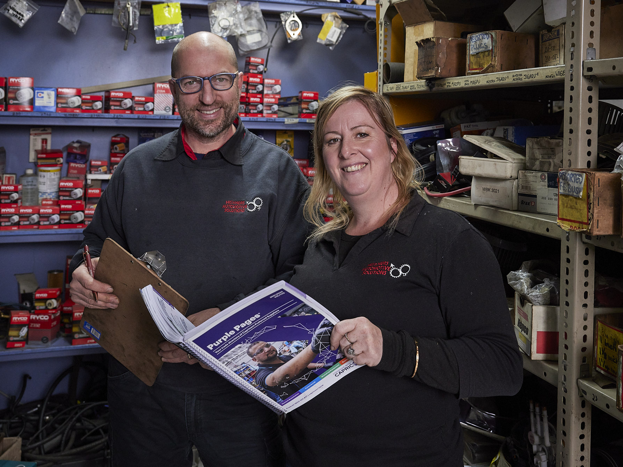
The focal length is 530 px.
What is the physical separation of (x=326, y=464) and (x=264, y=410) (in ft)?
1.78

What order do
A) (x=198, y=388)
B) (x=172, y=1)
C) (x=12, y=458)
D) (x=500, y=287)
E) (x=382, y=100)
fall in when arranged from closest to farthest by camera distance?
(x=500, y=287) < (x=382, y=100) < (x=198, y=388) < (x=12, y=458) < (x=172, y=1)

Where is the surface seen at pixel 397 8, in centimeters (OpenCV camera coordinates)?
(36, -94, 220)

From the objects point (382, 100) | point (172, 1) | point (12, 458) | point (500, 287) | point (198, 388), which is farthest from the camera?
point (172, 1)

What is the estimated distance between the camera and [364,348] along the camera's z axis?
3.62ft

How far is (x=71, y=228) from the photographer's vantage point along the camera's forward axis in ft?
10.2

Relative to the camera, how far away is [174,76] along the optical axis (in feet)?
6.08

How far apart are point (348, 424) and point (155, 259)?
0.78 meters

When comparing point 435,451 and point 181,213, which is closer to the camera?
point 435,451

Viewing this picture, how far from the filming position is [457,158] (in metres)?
2.15

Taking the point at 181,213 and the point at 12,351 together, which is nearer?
the point at 181,213

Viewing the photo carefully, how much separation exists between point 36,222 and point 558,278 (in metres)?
2.77

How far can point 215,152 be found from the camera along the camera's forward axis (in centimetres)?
183

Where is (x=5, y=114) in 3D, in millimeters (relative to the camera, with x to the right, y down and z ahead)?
(-1677, -649, 2917)

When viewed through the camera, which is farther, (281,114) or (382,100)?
(281,114)

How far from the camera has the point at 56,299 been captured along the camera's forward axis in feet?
10.2

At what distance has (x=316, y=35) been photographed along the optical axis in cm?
377

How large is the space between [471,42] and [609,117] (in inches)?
25.3

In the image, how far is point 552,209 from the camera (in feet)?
5.35

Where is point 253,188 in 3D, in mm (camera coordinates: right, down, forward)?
(-196, -154, 1787)

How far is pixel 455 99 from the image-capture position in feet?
8.66

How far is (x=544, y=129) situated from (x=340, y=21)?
75.6 inches

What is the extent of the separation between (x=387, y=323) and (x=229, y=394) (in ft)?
2.45
